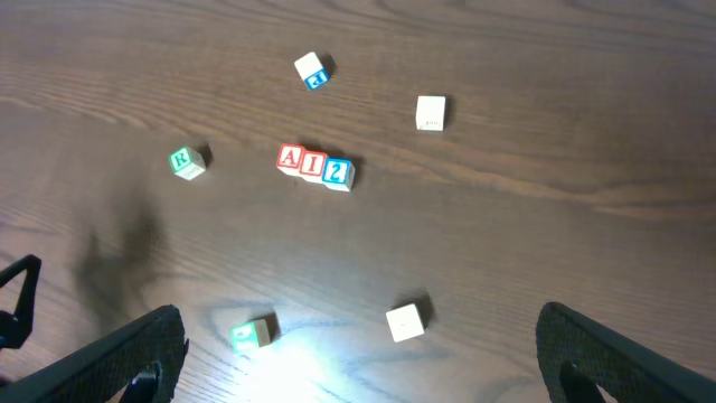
If the green-lettered cube located at <250, 335> and the block located at <404, 317> were packed in a box in reverse order from how the photo shows them, which side would the block located at <404, 317> be on, left or right?
Answer:
left
Looking through the camera, which side of the block located at <404, 317> does the green-lettered cube located at <250, 335> not sit on, left or right?
Answer:
right
